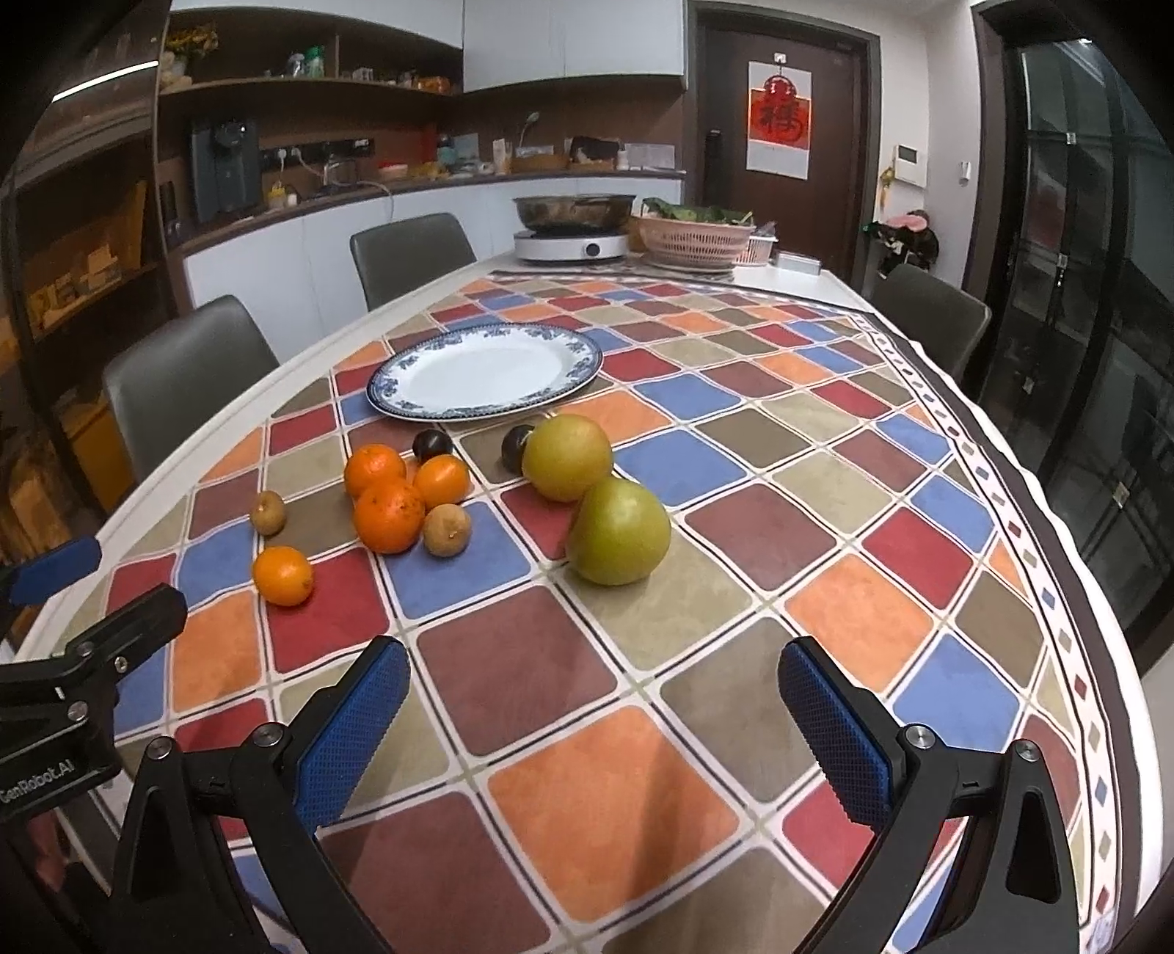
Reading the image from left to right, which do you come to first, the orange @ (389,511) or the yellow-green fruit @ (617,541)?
the orange
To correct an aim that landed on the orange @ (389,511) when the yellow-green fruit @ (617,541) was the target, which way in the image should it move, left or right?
right
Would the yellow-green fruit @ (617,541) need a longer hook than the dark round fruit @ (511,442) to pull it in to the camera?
no
